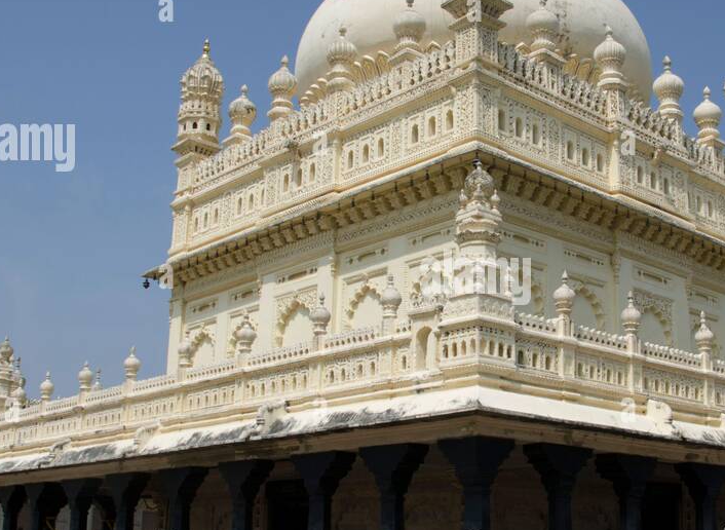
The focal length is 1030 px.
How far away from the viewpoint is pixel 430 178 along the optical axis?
64.5 feet

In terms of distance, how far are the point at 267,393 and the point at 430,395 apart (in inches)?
189

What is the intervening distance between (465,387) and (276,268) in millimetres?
11028

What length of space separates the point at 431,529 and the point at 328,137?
9.43 m

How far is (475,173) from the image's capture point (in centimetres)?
1499

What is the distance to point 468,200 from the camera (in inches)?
579

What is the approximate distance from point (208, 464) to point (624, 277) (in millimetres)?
9340

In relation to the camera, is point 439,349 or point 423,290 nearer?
point 439,349

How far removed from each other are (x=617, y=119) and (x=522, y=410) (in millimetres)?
10745

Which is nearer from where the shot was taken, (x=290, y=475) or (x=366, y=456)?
(x=366, y=456)

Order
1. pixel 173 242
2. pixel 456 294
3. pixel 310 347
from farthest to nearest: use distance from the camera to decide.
pixel 173 242 > pixel 310 347 > pixel 456 294

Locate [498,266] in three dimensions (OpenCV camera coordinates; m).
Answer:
(1.93, 0.02, 14.49)

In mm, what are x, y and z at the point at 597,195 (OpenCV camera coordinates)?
(4723, -1410, 20475)

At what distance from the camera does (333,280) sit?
2198 cm

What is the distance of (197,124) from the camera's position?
92.0 feet

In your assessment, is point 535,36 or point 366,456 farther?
point 535,36

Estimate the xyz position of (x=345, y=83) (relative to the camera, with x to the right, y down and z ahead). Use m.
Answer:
(-0.35, -4.08, 23.65)

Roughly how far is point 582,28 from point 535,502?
13.4 m

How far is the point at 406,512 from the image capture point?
57.0 feet

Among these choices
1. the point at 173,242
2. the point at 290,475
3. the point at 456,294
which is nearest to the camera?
the point at 456,294

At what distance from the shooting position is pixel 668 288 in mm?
22552

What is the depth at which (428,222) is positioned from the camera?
65.8 ft

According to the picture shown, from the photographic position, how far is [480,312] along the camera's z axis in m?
13.7
